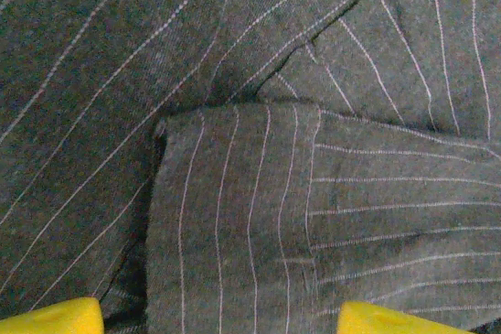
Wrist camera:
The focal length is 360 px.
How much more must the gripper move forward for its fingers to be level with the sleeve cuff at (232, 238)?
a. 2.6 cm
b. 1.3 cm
a. 2.6 cm

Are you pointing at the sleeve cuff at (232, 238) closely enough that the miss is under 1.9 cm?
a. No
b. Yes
b. Yes

